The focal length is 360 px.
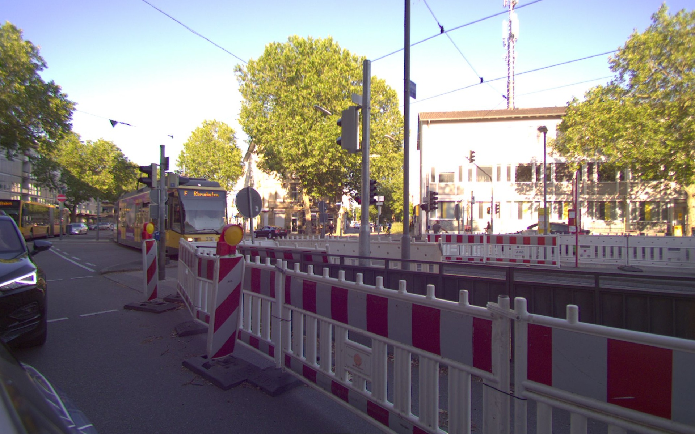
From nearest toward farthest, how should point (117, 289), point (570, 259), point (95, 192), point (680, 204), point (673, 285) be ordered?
point (117, 289) → point (673, 285) → point (570, 259) → point (680, 204) → point (95, 192)

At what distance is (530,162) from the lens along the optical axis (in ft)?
119

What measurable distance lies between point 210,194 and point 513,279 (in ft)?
39.7

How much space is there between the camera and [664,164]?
27383 mm

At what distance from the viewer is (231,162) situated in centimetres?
5742

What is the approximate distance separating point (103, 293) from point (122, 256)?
10013 millimetres

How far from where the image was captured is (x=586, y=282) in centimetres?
947

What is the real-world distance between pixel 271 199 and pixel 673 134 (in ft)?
146

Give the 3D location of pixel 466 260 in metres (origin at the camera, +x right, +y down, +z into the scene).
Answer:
(1.30, 0.46, 3.78)

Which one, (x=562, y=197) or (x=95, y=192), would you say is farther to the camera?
(x=95, y=192)

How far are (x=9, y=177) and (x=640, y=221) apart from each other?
8574 centimetres

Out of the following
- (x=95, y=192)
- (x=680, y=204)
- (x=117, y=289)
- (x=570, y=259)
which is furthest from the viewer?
(x=95, y=192)

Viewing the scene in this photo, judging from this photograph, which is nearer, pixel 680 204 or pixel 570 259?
pixel 570 259

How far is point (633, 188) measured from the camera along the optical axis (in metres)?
34.5

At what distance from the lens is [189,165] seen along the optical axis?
59.3 m

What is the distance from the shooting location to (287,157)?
127ft

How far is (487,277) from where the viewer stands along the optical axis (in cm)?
1016

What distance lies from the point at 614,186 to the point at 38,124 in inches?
2390

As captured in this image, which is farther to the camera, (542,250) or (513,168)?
(513,168)

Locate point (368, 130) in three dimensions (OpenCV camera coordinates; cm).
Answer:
(35, -111, 484)

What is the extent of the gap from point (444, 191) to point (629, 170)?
1717 centimetres

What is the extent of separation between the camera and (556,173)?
3582cm

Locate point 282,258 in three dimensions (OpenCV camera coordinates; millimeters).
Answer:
(-922, 652, 5615)
